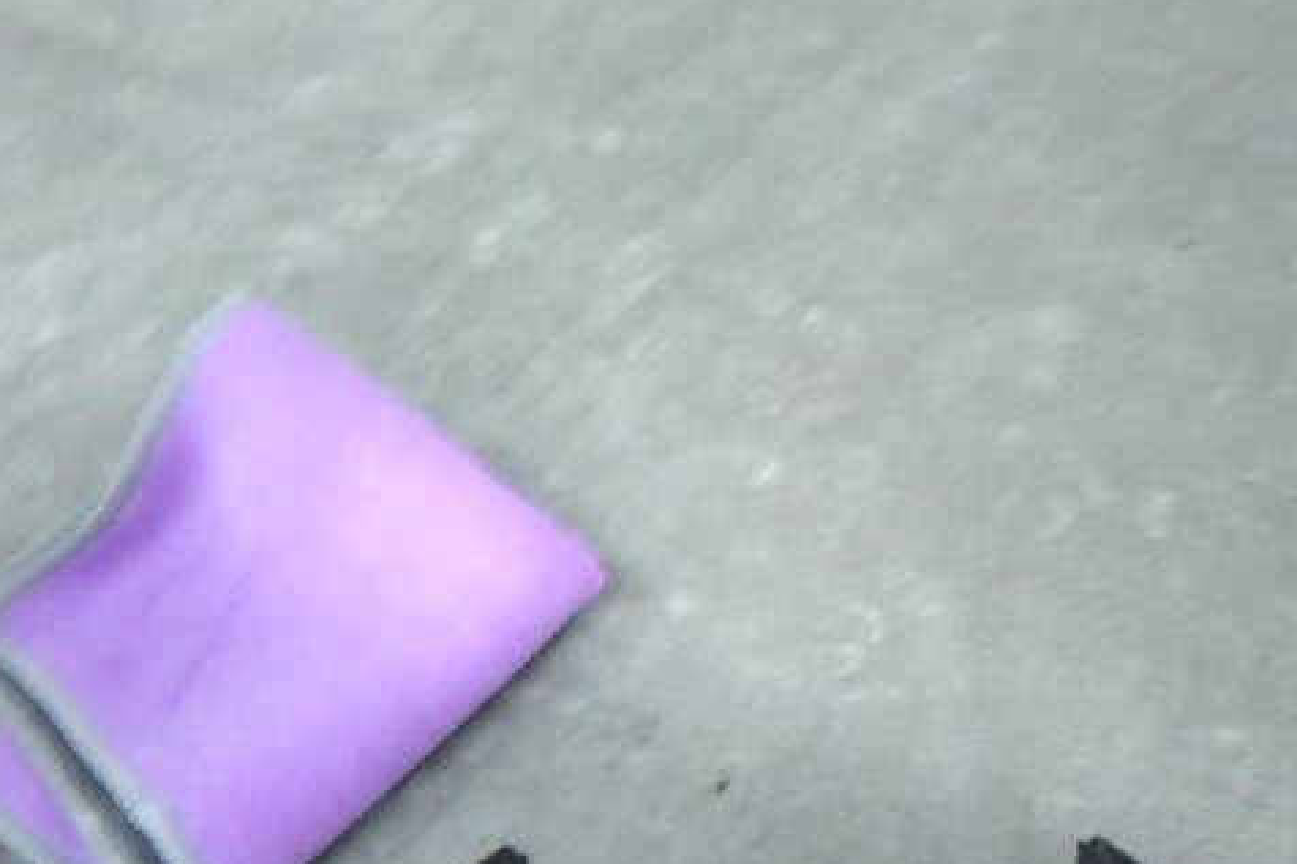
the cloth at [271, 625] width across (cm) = 14.5
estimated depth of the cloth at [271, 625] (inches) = 12.4
